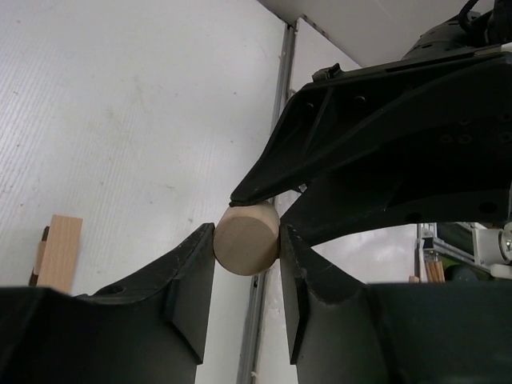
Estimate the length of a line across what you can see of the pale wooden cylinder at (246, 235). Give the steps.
True size ≈ 3.1 cm
Edge pixels: (246, 206), (246, 275)
Size in the image = 275 − 206 = 69 px
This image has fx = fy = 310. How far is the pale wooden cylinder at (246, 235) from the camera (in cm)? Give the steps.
Depth = focal length × true size ÷ size in the image = 310 × 3.1 ÷ 69 = 13.9 cm
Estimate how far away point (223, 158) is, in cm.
49.4
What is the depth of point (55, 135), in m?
0.36
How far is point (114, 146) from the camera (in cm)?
39.5
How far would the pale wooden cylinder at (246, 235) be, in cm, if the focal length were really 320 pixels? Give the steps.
Depth = focal length × true size ÷ size in the image = 320 × 3.1 ÷ 69 = 14.4 cm
